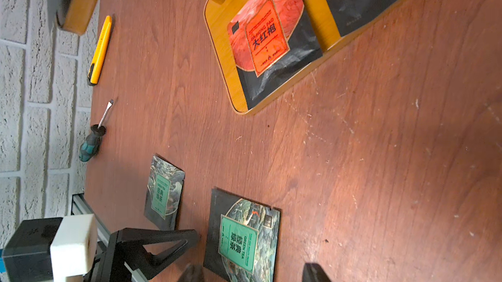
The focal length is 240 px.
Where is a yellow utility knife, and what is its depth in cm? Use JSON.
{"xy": [101, 51], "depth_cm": 49.8}
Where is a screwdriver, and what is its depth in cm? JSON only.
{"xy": [91, 146], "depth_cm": 50.2}
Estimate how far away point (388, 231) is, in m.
0.16
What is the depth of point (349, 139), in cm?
17.2
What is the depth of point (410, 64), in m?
0.15
